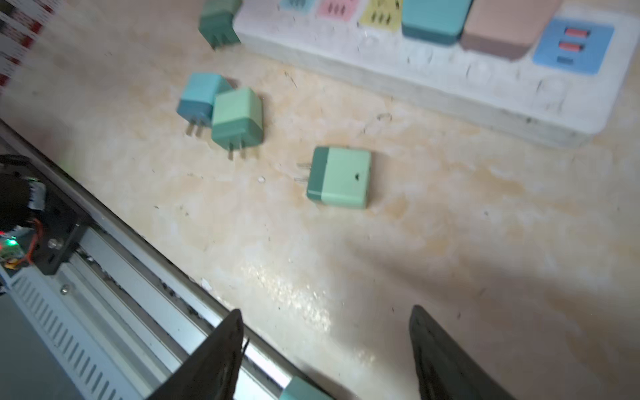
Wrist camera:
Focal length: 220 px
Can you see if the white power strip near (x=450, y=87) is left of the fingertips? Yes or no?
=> no
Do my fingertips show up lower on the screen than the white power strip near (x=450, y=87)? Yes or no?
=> yes
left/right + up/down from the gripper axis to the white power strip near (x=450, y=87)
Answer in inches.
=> right 3.6 inches; up 3.2 inches
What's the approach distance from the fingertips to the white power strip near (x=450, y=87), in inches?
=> 4.3 inches
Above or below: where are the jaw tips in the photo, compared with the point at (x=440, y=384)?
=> above
